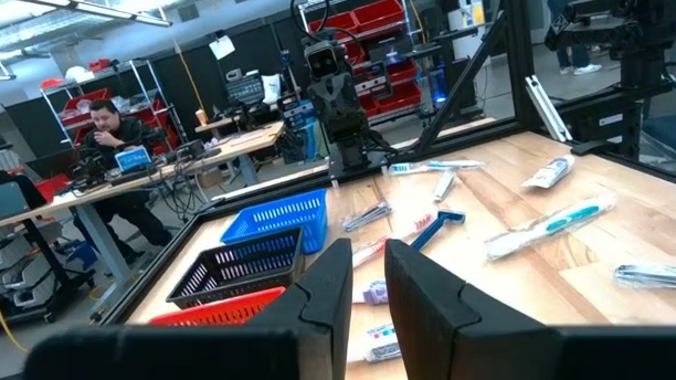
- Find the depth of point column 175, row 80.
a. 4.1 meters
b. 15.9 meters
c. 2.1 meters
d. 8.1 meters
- a. 4.1 meters
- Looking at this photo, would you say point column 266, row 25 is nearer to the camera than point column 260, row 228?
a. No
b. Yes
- a. No
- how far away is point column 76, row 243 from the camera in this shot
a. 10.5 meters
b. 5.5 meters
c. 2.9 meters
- c. 2.9 meters
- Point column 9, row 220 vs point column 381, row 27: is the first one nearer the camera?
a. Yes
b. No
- a. Yes
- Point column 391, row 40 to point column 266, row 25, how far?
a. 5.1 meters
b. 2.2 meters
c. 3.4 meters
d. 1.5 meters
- d. 1.5 meters
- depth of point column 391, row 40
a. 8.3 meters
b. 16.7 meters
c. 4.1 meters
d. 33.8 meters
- c. 4.1 meters
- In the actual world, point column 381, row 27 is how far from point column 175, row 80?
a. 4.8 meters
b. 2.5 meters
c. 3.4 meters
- b. 2.5 meters
